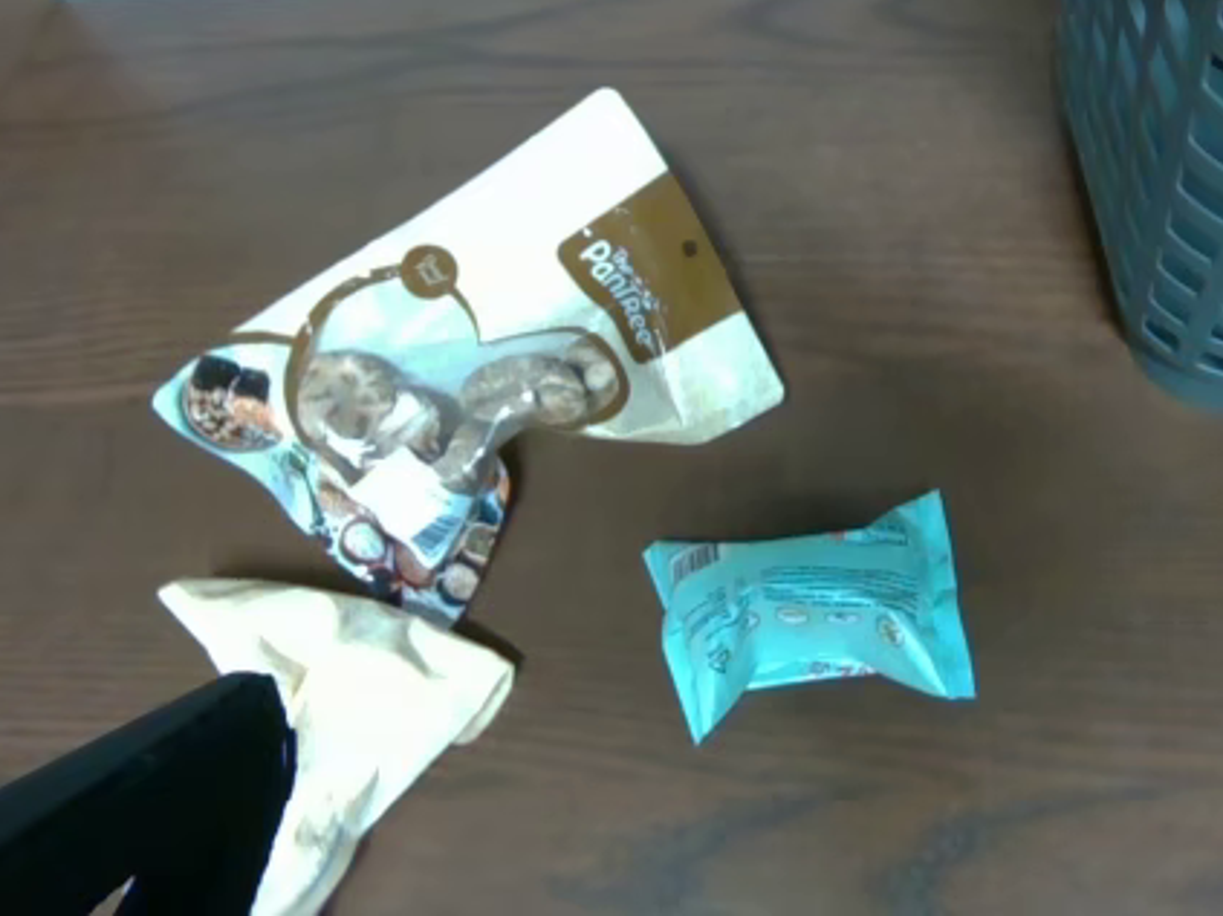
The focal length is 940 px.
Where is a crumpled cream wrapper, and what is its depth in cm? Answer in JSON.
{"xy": [351, 700], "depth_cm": 35.5}
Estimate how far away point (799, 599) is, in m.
0.344
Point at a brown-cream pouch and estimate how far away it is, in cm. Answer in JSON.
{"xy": [510, 351], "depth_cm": 41.0}
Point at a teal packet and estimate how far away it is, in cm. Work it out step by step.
Location: (819, 611)
Endpoints: (663, 648), (958, 594)
Span in the image = √((958 − 663)² + (648 − 594)²) = 300 px
Physical span ≈ 11.4 cm
Distance from the camera = focal length × physical span ÷ span in the image = 940 × 11.4 ÷ 300 = 35.7 cm
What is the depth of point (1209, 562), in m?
0.373
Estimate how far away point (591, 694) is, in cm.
38.4
